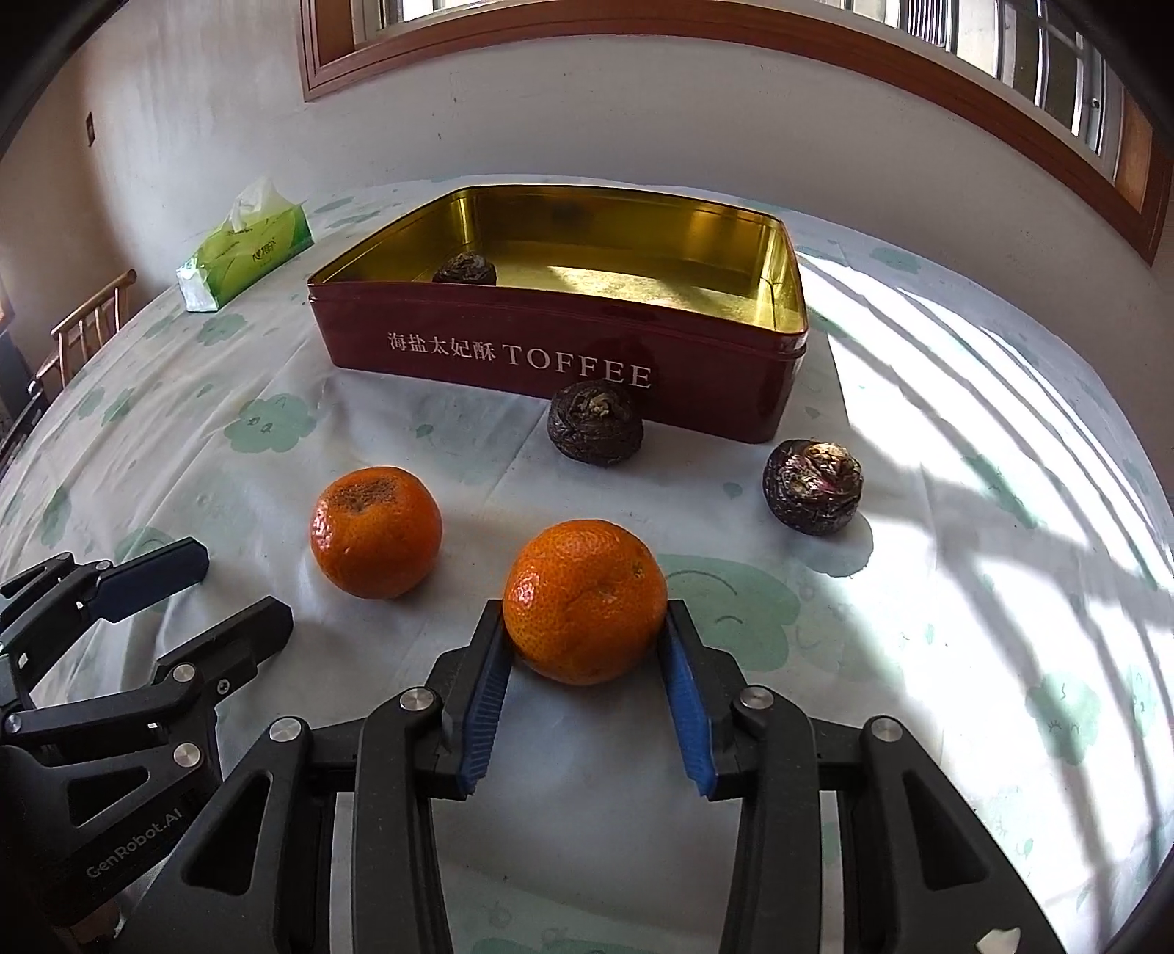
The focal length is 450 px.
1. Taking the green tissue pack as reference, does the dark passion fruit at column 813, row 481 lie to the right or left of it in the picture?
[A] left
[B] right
[B] right
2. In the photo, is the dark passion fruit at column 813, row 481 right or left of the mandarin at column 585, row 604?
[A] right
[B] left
[A] right
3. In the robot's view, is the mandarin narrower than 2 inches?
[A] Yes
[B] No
[A] Yes
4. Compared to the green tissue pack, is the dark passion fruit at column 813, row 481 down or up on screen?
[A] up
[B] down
[B] down
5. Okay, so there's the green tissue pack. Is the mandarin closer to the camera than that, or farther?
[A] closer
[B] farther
[A] closer
